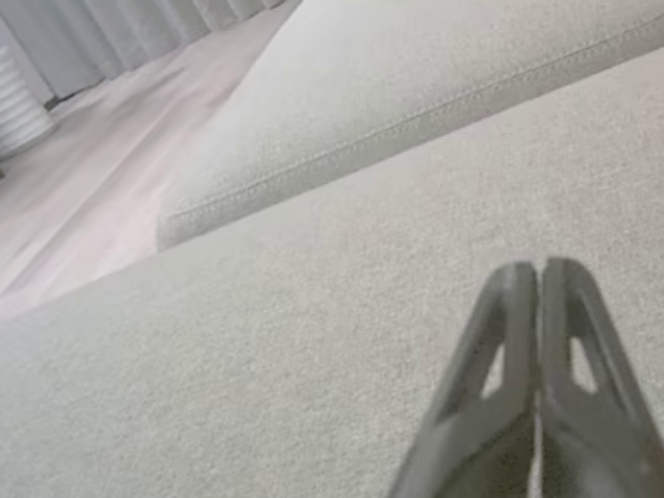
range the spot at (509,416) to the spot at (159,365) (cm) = 33.4
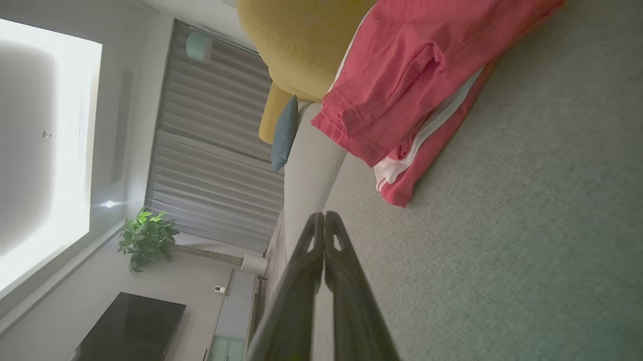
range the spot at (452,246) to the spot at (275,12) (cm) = 51.9
